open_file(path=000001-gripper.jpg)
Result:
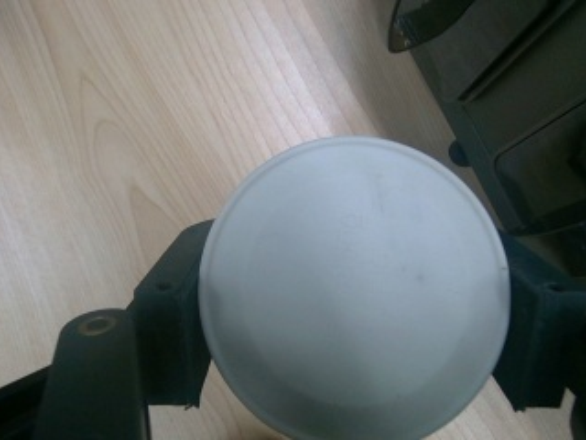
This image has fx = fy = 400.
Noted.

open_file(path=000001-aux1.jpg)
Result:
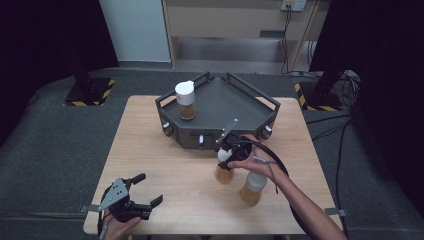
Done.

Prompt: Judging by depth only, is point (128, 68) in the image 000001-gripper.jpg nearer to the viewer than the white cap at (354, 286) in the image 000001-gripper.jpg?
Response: no

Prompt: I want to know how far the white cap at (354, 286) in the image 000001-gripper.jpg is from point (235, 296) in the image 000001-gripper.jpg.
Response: 23 millimetres

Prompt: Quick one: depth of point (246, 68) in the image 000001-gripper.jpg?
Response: 316 millimetres

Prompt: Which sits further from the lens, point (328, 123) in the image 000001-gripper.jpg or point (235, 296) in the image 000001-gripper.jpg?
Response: point (328, 123) in the image 000001-gripper.jpg

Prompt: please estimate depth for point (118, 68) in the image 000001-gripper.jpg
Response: 320 millimetres

